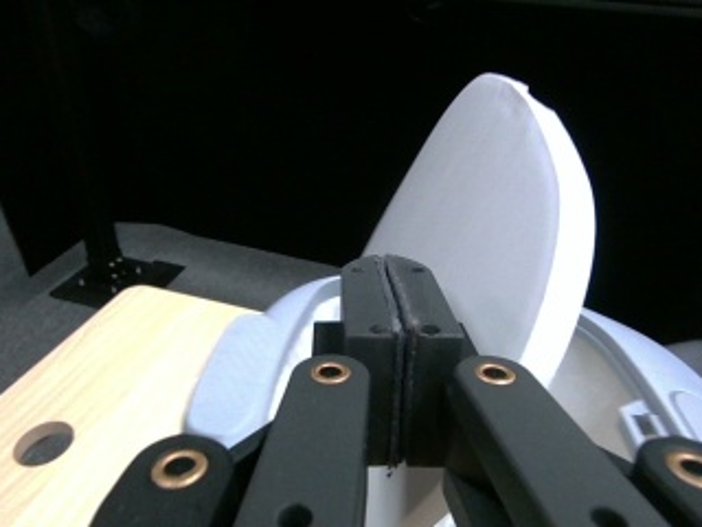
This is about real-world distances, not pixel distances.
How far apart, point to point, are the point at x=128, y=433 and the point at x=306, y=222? The distance separating the point at x=128, y=433 and the point at x=306, y=222 is roughly 1.09 m.
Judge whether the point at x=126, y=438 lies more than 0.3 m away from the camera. Yes
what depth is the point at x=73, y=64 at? Along the camera's viewing axis, the point at x=73, y=64 is 1.33 m out.
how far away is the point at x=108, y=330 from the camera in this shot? The depth at the point at x=108, y=330 is 0.57 m.
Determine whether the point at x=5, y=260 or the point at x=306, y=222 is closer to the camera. Checking the point at x=5, y=260 against the point at x=306, y=222, the one with less depth is the point at x=306, y=222.
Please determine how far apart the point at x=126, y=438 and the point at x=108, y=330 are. The distance separating the point at x=126, y=438 and the point at x=108, y=330 is roughly 0.17 m.
